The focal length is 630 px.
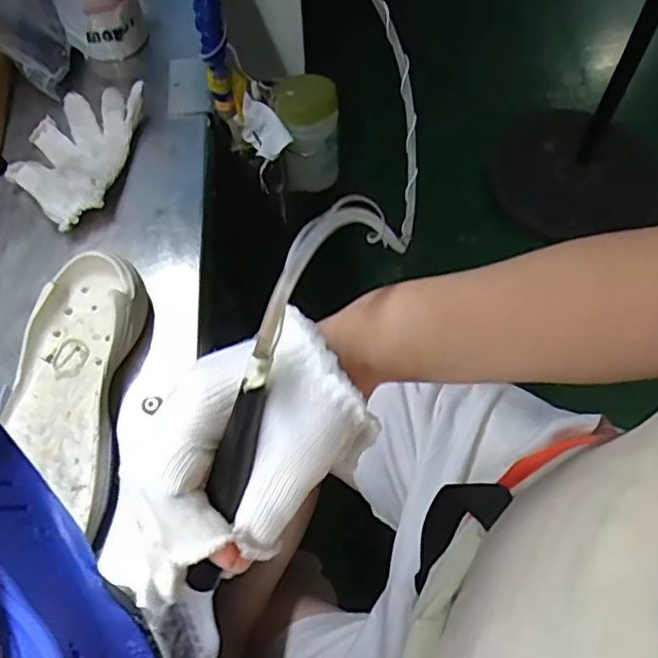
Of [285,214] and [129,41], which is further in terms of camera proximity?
[285,214]

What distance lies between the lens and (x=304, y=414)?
259mm

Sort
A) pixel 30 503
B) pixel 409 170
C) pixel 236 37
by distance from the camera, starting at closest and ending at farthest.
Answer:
pixel 30 503 < pixel 409 170 < pixel 236 37

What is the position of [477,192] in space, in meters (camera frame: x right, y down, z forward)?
(0.351, -0.321, 1.475)

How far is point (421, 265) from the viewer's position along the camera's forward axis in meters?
1.428

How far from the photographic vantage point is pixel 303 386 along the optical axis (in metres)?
0.259

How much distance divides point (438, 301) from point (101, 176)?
0.441 meters

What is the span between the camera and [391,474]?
1.771ft

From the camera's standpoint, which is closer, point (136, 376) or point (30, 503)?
point (30, 503)

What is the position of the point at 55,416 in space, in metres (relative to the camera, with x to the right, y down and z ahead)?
(-0.221, 0.071, 0.506)

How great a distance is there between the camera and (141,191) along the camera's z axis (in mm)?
628

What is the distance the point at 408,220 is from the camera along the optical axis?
496mm

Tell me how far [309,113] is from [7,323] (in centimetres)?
39.1

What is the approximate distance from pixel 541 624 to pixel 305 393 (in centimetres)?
12.6

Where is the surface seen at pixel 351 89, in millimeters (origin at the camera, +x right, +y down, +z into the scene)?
(45, -475, 1241)

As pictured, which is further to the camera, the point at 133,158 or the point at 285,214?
the point at 285,214

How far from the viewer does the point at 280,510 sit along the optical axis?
26.2 cm

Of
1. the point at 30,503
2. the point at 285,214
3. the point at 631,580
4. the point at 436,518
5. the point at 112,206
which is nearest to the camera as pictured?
the point at 631,580

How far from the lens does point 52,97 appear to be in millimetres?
681

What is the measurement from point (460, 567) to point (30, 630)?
0.922 feet

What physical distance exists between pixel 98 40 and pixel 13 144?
15.2 centimetres

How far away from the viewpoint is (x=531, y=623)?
0.803 ft

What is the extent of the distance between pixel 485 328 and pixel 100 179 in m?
0.447
